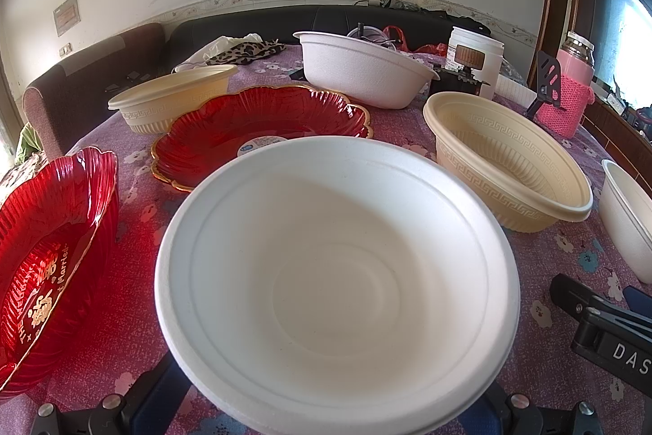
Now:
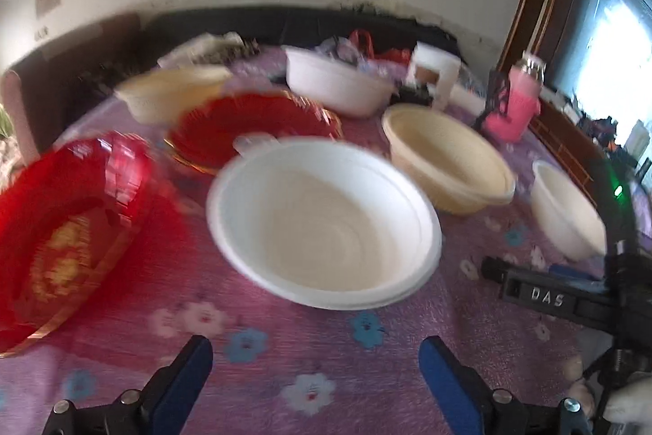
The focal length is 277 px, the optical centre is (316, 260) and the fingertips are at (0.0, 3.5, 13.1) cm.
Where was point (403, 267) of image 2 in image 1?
[461, 335]
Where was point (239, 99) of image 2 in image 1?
[244, 95]
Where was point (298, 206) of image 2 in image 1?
[306, 235]
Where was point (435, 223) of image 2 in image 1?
[510, 262]
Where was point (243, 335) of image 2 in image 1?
[216, 422]
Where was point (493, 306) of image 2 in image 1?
[566, 365]
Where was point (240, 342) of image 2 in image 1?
[212, 432]
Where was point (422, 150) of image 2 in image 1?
[477, 148]
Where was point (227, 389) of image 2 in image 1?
out of view
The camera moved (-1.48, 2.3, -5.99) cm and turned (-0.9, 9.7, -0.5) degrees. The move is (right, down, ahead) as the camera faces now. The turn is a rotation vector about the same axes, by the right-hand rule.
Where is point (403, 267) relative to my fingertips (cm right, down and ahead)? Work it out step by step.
Same point in image 1: (461, 335)
Lens distortion: too large to triangulate
Estimated depth ≈ 14.8 cm
Right of the camera ≈ 4.8 cm
Down from the camera ≈ 0.4 cm
Offset = (right, down, depth) - fingertips = (4.8, 0.4, 14.8) - (0.0, 3.5, 13.1) = (4.8, -3.1, 1.7) cm
Between the fingers? no
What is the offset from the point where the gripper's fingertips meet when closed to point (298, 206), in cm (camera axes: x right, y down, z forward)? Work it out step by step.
Same point in image 1: (306, 235)
Lens distortion: small
Corrected for the turn = (306, 235) rotated by (0.9, -9.7, 0.5) degrees = (258, 230)
Disparity in x = 258 - 298 = -40 px
Pixels from centre = 258 - 316 = -58 px
Depth = (focal length · move right - pixels from centre · move ahead) / disparity = (277 · (-1.48) - (-58) · (-5.99)) / (-40) = (-409.96 - 347.42) / (-40) = -757.38 / (-40) = 18.9 cm
Right of the camera = (x - centre x) · depth / focal length = (298 - 316) · 18.9 / 277 = -1.2 cm
Down from the camera = (y - centre y) · depth / focal length = (206 - 260) · 18.9 / 277 = -3.7 cm
Offset = (right, down, depth) - fingertips = (-1.2, -3.7, 18.9) - (0.0, 3.5, 13.1) = (-1.2, -7.2, 5.8) cm
Between the fingers? no
